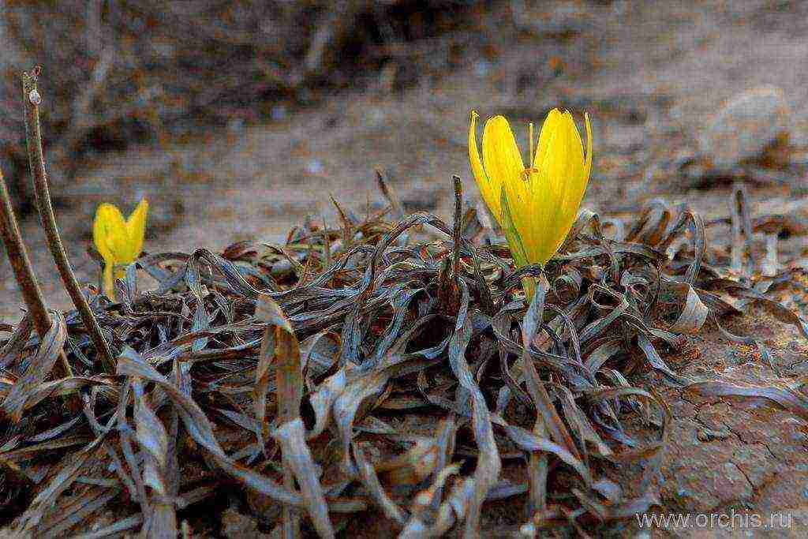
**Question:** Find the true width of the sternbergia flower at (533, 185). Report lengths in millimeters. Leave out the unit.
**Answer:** 33

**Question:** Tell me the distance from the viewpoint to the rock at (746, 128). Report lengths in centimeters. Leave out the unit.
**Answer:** 61.3

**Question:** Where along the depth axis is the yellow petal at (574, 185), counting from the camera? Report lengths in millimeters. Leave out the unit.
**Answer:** 328

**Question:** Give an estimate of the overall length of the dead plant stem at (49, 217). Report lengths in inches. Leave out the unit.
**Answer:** 3.3

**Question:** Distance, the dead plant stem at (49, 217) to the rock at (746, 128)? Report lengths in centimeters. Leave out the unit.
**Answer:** 43.4

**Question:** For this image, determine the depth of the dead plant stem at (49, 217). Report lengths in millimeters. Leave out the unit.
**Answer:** 296

